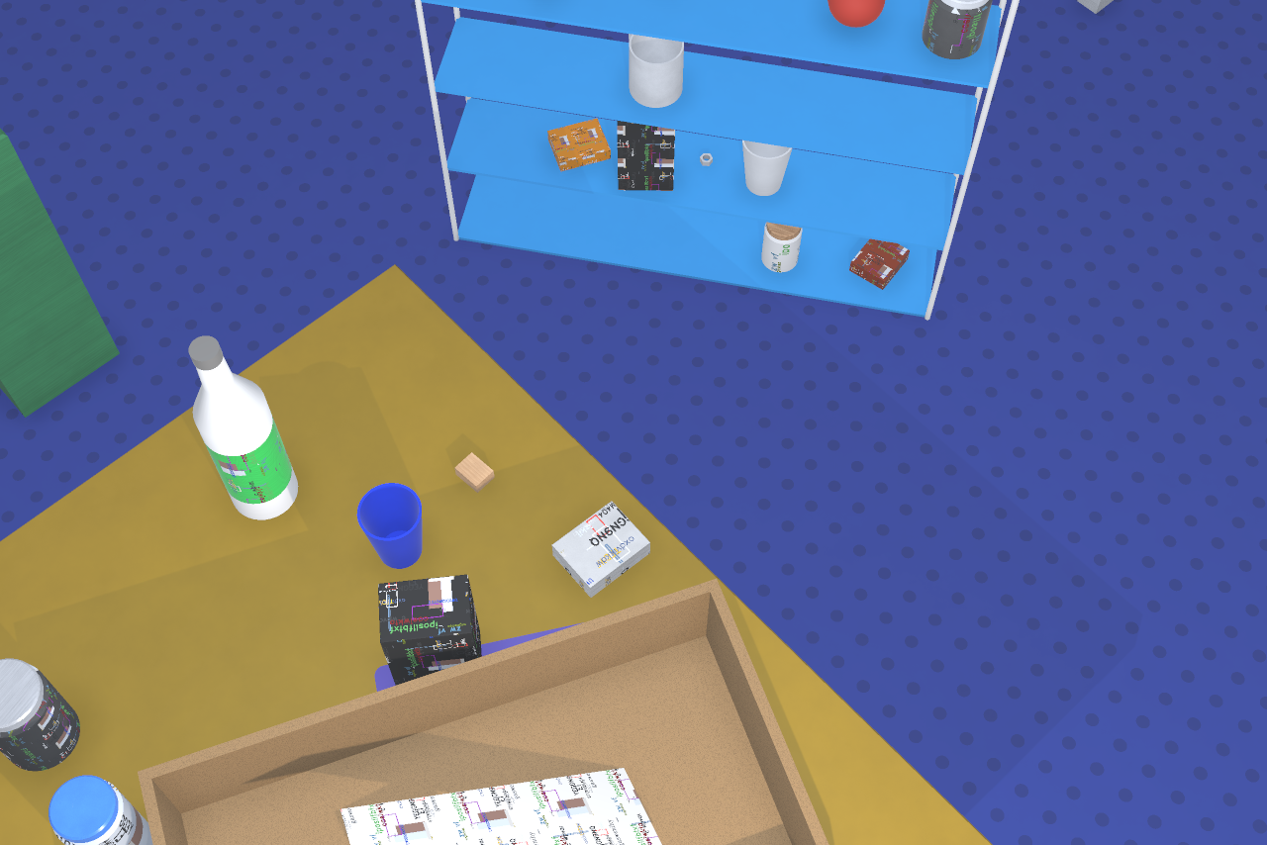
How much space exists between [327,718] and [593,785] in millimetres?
280

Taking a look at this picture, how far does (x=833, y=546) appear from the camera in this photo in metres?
2.642

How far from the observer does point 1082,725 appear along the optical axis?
8.167ft

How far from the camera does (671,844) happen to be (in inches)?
64.95

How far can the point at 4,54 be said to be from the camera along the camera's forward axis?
3176 millimetres

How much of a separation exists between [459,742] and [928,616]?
1092 millimetres

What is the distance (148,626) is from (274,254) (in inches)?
50.44

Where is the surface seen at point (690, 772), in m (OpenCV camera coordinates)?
(0.059, 0.363, 1.687)

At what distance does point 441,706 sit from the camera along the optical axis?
1670 mm

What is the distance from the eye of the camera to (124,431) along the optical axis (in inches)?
108.33

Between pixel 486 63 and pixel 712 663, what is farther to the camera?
pixel 486 63

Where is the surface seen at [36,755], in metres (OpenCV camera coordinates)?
(-0.607, 0.338, 1.650)

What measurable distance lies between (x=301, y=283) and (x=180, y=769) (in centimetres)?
146.3

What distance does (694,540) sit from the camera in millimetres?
2648

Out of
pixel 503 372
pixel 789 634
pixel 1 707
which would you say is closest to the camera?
pixel 1 707

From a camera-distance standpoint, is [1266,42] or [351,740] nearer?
[351,740]

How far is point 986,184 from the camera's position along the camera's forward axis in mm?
3011
